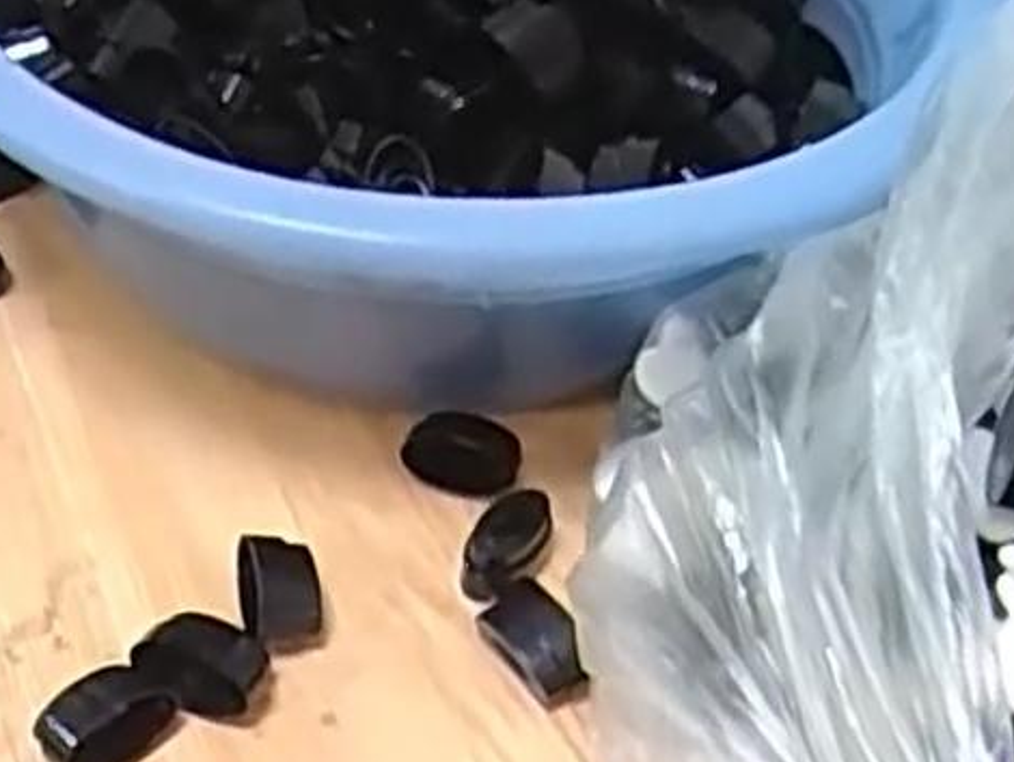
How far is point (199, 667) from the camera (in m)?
0.389
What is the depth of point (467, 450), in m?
0.443
